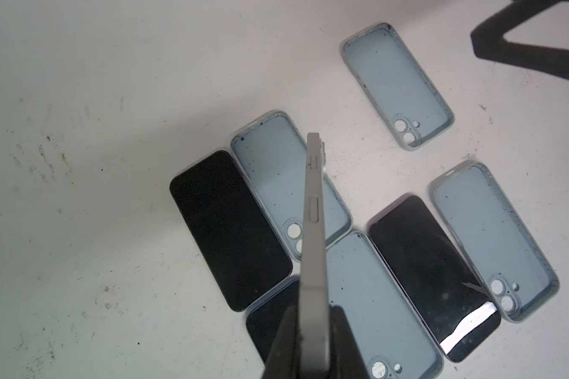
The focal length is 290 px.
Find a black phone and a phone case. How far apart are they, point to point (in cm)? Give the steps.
Black phone: at (234, 236), depth ≈ 29.5 cm
Phone case: at (413, 109), depth ≈ 34.5 cm
Offset across the image ≈ 24.0 cm
Depth offset = 34.5 − 29.5 = 5.0 cm
Straight-line distance = √(offset across the image² + depth offset²) = √(24.0² + 5.0²) = 24.5 cm
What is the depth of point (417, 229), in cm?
30.7
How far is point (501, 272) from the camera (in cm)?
30.6
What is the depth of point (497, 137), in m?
0.343
